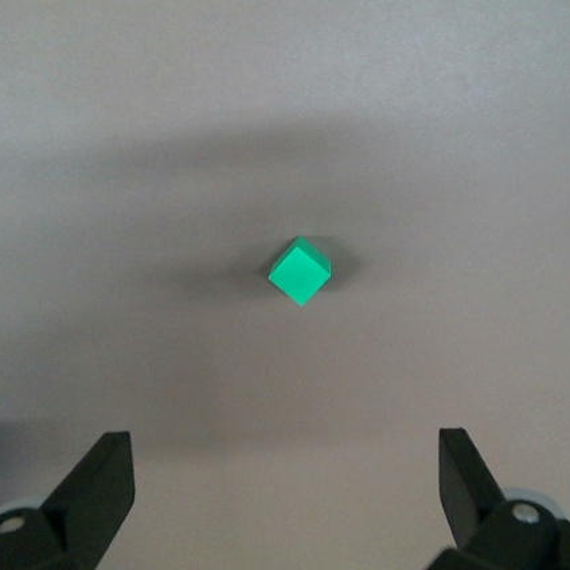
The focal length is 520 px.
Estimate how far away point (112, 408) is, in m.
0.48
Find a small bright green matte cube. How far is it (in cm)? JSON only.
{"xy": [300, 270], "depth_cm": 40.2}
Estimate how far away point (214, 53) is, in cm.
38.6
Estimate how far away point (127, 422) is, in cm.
48.4
